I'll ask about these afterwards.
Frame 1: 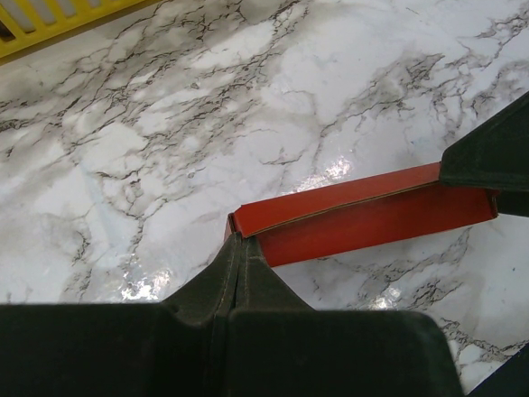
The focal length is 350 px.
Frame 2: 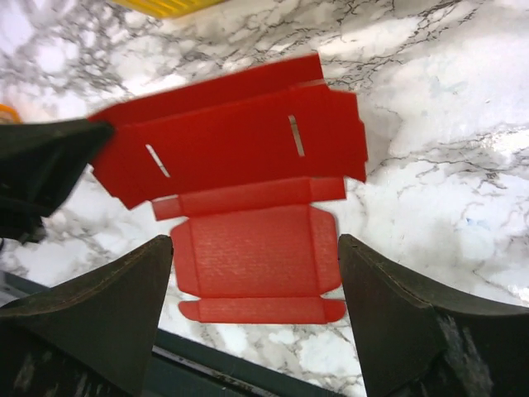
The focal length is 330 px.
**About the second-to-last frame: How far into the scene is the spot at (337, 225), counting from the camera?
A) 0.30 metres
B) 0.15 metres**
B

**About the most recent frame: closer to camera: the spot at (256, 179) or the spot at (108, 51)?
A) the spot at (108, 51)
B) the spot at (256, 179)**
B

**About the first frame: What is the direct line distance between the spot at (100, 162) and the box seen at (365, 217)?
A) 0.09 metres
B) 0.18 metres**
B

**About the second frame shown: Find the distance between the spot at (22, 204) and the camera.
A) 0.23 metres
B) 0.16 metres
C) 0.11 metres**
A

